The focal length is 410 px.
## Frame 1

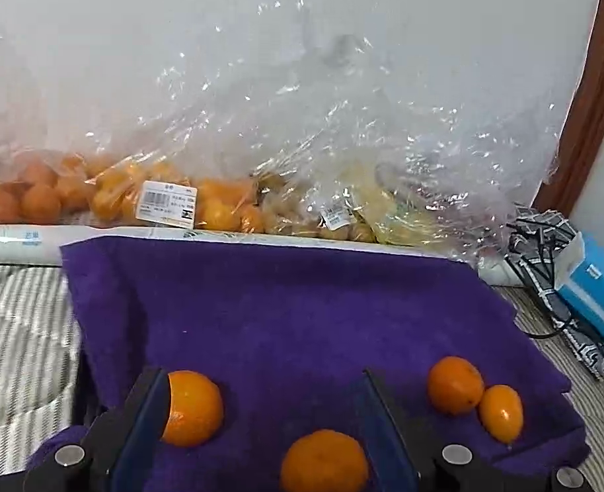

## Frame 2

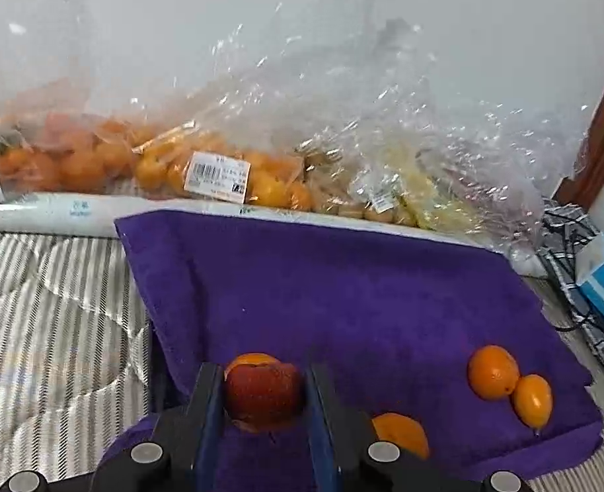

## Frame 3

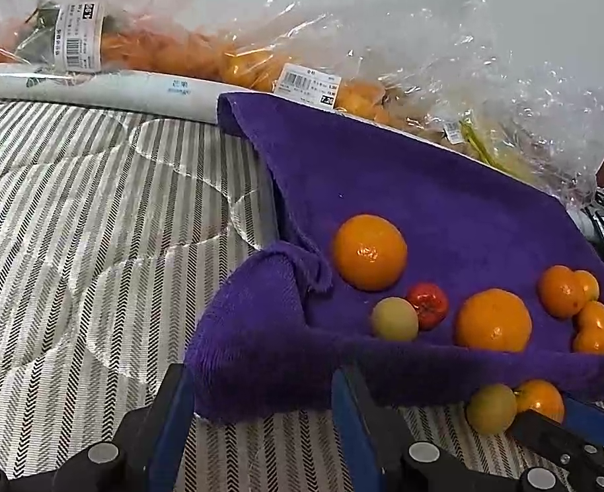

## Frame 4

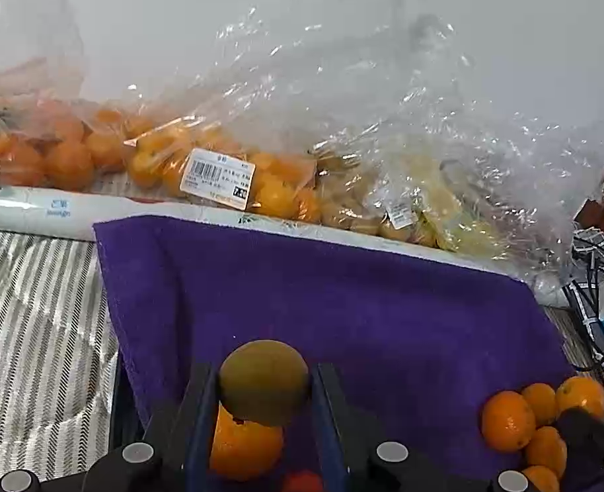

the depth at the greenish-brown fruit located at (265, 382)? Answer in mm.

It's roughly 109 mm from the lens.

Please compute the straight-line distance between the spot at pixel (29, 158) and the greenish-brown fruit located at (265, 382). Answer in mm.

Around 261 mm, point to point.

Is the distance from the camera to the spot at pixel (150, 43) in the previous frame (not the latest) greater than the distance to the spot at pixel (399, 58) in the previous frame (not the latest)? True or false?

false

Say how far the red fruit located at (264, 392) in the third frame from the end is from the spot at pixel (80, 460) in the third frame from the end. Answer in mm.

Roughly 135 mm.

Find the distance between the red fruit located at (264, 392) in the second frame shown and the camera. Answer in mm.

108 mm or so.

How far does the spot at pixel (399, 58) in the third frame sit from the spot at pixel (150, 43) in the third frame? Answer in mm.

That's roughly 243 mm.

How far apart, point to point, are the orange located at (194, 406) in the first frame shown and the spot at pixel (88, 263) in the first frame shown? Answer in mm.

The distance is about 124 mm.

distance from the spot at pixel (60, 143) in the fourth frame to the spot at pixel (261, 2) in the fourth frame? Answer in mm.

That's roughly 191 mm.

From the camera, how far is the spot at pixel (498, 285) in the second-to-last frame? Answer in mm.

Roughly 274 mm.

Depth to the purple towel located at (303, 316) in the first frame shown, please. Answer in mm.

That's 306 mm.

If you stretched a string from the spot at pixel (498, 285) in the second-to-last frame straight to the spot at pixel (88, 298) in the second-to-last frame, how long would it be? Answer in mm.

Just about 265 mm.

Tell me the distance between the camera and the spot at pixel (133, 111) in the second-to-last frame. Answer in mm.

Roughly 284 mm.

